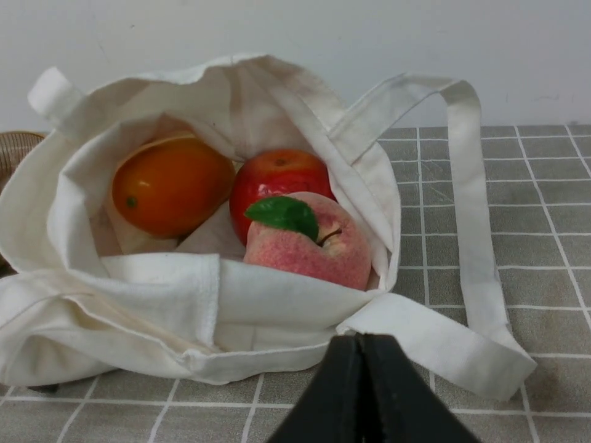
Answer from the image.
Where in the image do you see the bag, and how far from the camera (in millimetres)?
(184, 301), 252 mm
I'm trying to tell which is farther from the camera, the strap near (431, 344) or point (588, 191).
Point (588, 191)
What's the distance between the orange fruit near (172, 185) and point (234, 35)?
231 mm
